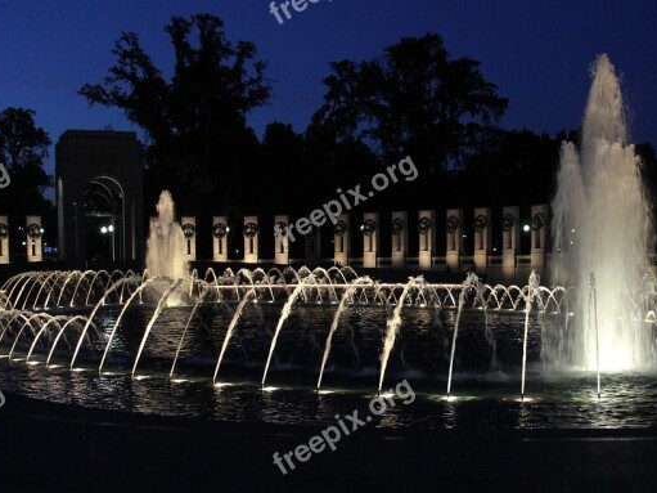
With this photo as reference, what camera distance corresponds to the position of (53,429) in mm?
9353

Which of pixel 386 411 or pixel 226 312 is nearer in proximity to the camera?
pixel 386 411

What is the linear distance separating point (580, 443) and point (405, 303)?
2384 centimetres

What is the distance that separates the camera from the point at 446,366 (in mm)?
14231

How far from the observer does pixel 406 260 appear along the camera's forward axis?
4753cm

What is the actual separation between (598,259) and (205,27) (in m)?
43.9

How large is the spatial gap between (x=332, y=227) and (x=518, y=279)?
24136 mm

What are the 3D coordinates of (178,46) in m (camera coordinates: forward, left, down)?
(56.02, 9.42, -12.51)

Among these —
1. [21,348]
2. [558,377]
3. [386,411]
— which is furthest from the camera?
[21,348]

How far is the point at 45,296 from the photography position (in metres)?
35.6

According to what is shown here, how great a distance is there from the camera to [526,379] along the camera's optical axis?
41.8 feet

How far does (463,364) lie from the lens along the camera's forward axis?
14356 mm

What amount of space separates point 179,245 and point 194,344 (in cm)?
2054

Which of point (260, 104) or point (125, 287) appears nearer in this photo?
point (125, 287)

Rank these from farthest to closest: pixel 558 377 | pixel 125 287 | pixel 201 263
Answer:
pixel 201 263, pixel 125 287, pixel 558 377

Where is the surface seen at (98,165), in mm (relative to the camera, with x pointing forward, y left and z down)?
(45212, 11577, -4083)

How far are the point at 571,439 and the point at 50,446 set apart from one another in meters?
5.00

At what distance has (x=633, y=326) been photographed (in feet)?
50.4

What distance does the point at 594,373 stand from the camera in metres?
13.2

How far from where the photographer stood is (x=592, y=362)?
14.4 meters

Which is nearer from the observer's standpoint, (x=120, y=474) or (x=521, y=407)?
(x=120, y=474)

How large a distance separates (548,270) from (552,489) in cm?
3726

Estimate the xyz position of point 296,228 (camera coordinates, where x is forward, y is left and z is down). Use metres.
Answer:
(57.10, 2.06, -1.16)
